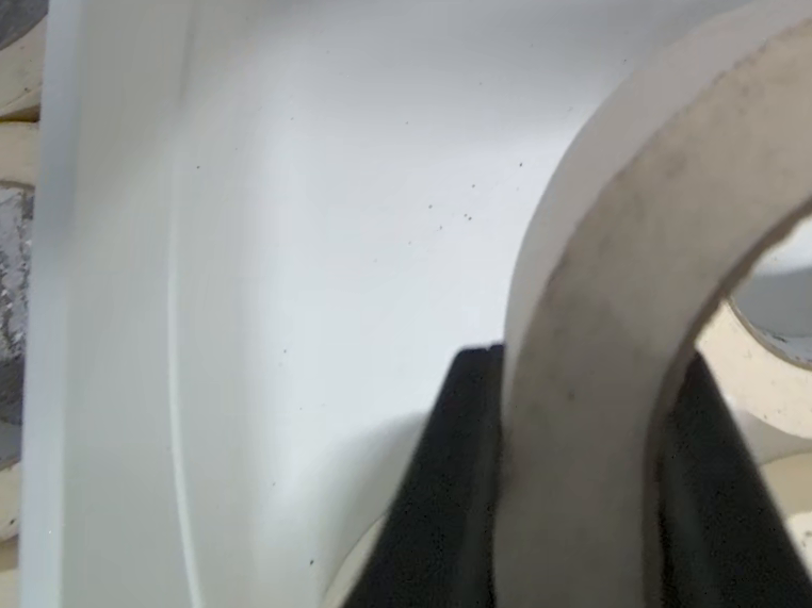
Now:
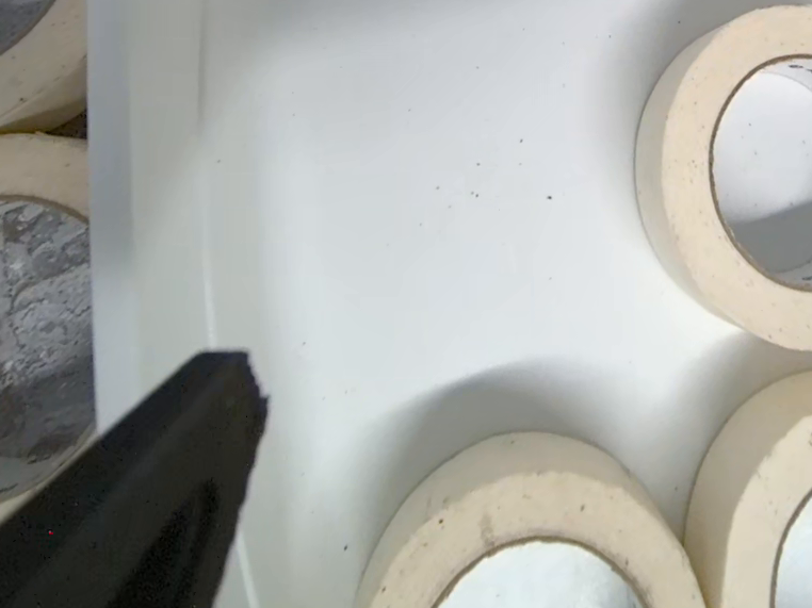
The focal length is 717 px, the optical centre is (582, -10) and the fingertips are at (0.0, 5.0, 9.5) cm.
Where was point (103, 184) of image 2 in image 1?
[47, 187]
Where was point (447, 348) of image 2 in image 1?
[423, 375]
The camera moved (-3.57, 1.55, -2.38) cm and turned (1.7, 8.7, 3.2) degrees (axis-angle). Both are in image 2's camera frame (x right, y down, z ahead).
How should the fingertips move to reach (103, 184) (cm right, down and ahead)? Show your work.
Same point in image 1: (47, 187)
Lens distortion: small
Without the rotation = (47, 187) rotated by (-1.7, -8.7, -3.2) degrees = (-138, 277)
Parallax in x = -138 - 103 = -241 px
Pixels from centre = -138 - 582 = -720 px
Depth = (focal length × move right - pixels from centre × move ahead) / parallax = (717 × (-3.57) - (-720) × (-2.38)) / (-241) = (-2559.69 - 1713.6) / (-241) = -4273.29 / (-241) = 17.7 cm
Right of the camera ≈ -11.8 cm
Down from the camera ≈ 4.5 cm
From the fingertips = (right, down, depth) - fingertips = (-11.8, 4.5, 17.7) - (0.0, 5.0, 9.5) = (-11.8, -0.5, 8.2) cm
Between the fingers? no
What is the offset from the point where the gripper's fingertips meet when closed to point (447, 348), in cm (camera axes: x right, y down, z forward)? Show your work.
Same point in image 1: (423, 375)
Lens distortion: small
Without the rotation = (423, 375) rotated by (-1.7, -8.7, -3.2) degrees = (324, 433)
Parallax in x = 324 - 447 = -123 px
Pixels from centre = 324 - 582 = -258 px
Depth = (focal length × move right - pixels from centre × move ahead) / parallax = (717 × (-3.57) - (-258) × (-2.38)) / (-123) = (-2559.69 - 614.04) / (-123) = -3173.73 / (-123) = 25.8 cm
Right of the camera ≈ -4.9 cm
Down from the camera ≈ 12.1 cm
From the fingertips = (right, down, depth) - fingertips = (-4.9, 12.1, 25.8) - (0.0, 5.0, 9.5) = (-4.9, 7.1, 16.3) cm
Between the fingers? no
